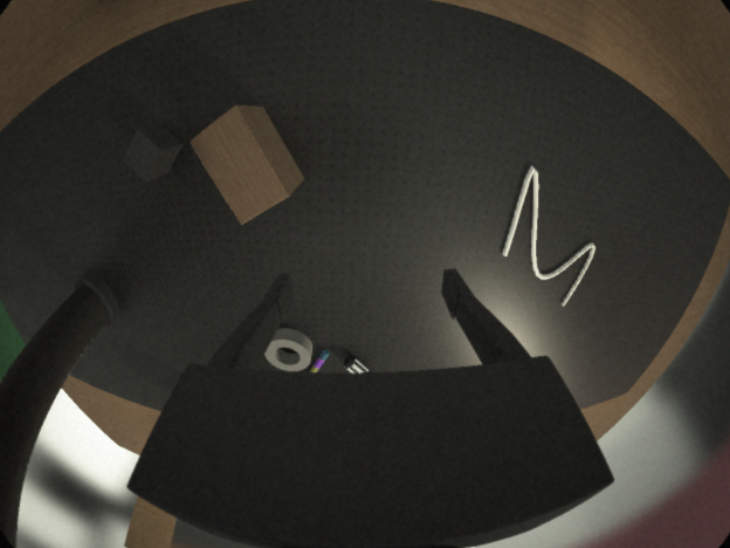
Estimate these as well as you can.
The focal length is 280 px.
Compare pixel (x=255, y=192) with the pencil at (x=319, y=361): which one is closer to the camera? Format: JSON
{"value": "pixel (x=255, y=192)"}
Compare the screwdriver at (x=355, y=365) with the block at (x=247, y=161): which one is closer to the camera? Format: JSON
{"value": "block"}
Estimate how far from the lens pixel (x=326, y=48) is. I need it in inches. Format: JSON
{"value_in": 6.6}
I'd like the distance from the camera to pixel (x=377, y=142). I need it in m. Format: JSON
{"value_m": 0.210}
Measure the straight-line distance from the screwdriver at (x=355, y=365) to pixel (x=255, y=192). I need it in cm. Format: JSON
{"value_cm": 23.4}
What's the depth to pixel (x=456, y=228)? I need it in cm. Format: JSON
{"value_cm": 25.1}
